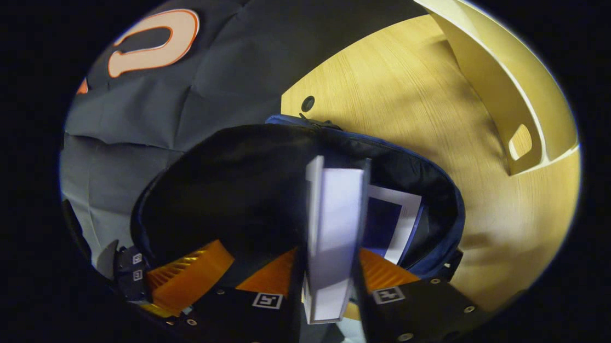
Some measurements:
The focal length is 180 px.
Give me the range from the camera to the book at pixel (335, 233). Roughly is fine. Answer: approx. 11 centimetres
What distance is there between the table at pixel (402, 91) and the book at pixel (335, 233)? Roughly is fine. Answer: approx. 31 centimetres
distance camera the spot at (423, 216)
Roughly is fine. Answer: approx. 19 centimetres
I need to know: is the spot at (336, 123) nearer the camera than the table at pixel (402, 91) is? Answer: no
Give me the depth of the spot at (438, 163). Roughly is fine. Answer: approx. 21 centimetres
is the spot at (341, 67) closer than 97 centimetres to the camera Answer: yes
